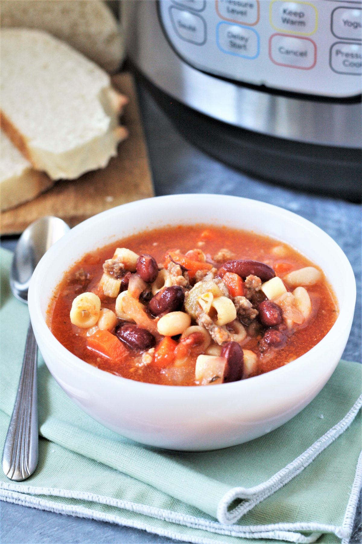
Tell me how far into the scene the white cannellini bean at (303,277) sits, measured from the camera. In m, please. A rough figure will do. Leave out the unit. 0.35
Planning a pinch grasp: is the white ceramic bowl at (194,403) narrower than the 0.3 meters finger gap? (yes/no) yes
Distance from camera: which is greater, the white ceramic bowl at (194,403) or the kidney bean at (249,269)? kidney bean
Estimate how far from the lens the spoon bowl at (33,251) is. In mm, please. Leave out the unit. 423
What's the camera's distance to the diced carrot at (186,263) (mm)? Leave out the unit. 353
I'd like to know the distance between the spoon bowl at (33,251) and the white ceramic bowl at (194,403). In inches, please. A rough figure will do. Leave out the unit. 7
